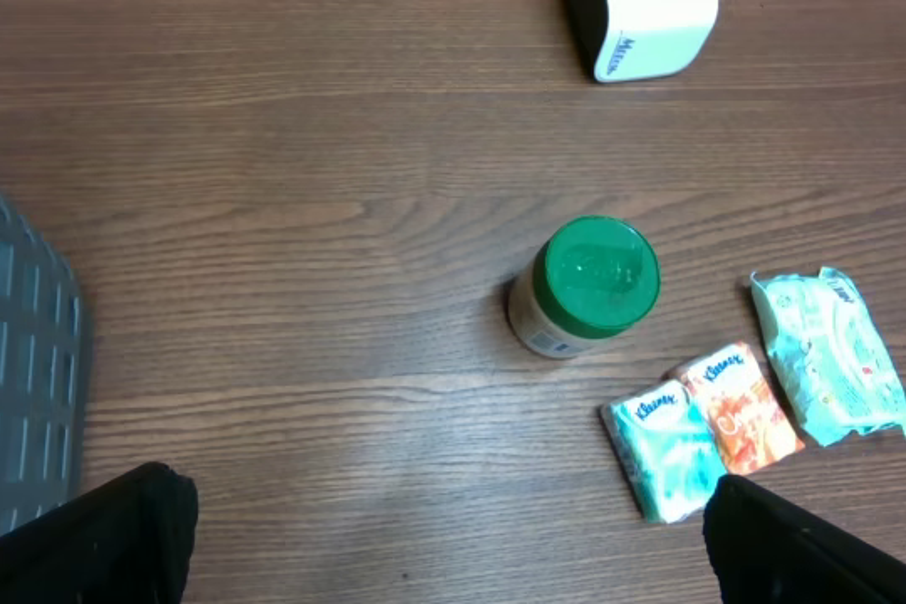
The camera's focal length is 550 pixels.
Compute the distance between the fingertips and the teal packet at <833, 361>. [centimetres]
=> About 36.7 centimetres.
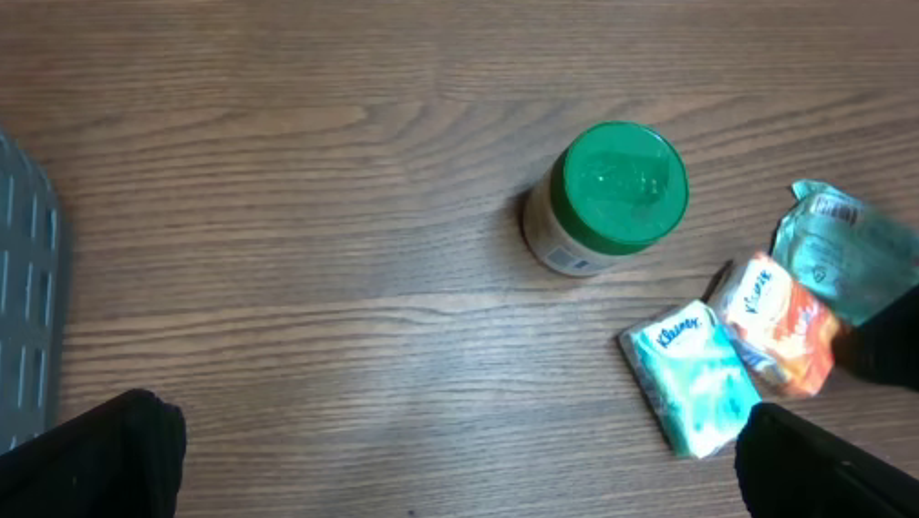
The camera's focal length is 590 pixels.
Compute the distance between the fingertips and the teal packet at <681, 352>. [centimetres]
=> About 26.7 centimetres.
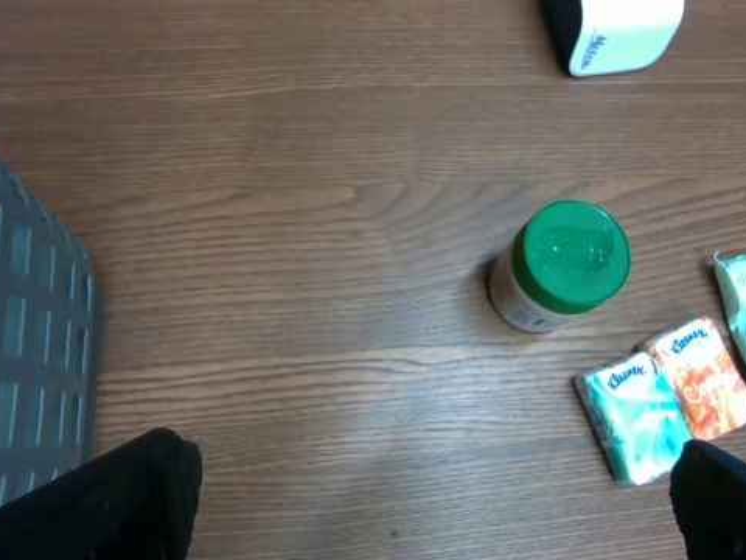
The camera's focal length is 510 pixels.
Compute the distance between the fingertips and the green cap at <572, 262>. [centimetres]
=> About 21.5 centimetres.
